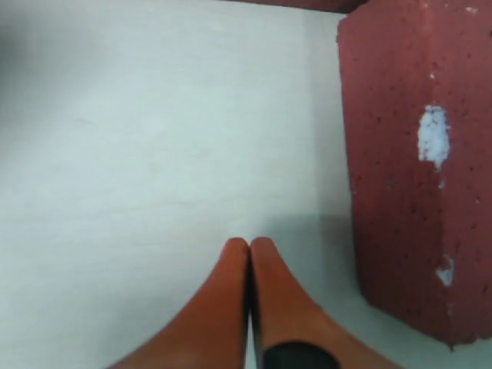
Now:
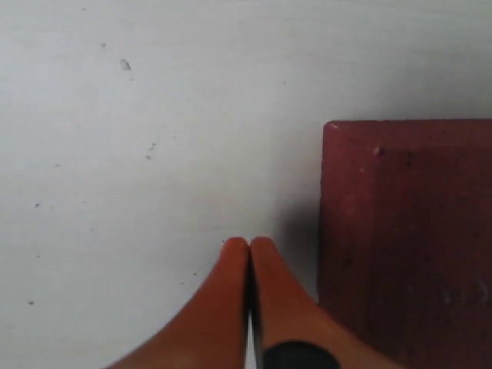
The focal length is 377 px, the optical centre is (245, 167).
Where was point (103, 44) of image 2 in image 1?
out of view
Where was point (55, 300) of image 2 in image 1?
out of view
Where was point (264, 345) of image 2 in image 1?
on the gripper
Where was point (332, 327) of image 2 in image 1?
on the gripper
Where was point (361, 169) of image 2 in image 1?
moved
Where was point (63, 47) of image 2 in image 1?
out of view
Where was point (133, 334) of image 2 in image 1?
out of view
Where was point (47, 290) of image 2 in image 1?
out of view
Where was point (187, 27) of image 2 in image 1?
out of view
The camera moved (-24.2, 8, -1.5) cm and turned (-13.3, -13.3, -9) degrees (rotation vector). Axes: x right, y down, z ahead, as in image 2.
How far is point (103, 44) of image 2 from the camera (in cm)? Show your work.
In image 1: out of view, so can't triangulate
Depth: about 13.9 cm
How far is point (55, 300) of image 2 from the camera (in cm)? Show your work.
In image 1: out of view, so can't triangulate
Depth: about 15.8 cm
